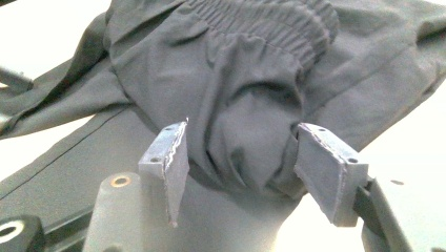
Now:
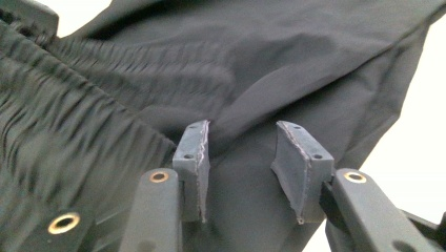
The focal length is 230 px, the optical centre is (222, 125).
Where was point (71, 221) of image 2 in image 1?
on the gripper
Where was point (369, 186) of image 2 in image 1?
on the gripper
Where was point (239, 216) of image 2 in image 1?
out of view
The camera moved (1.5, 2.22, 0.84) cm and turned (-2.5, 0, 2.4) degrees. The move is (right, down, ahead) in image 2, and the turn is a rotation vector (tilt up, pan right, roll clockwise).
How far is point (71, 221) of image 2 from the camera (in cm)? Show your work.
Match in image 1: it moves with the camera, so can't triangulate
Estimated depth ≈ 5.8 cm
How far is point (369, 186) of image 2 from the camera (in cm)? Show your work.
Match in image 1: it moves with the camera, so can't triangulate
Estimated depth ≈ 6.5 cm
